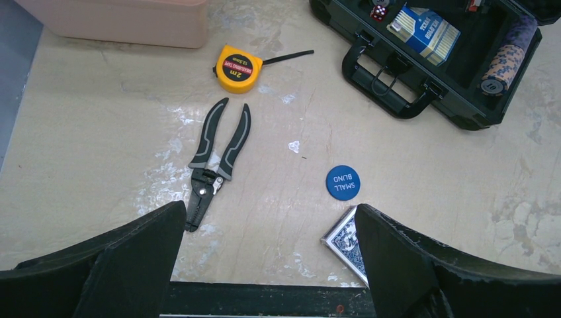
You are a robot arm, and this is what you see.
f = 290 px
The approach-axis offset between the TCP and the blue-backed card deck @ 339,240 is 8.6 cm.
For the fingertips to be even with the case handle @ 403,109, the arm must advance 25.3 cm.
The left/right displacement of the round blue disc relative to the tool tip is 9.0 cm right.
The left-right offset of the case handle with respect to the end effector is 18.3 cm right.
The distance from the fingertips to the yellow tape measure is 28.2 cm.
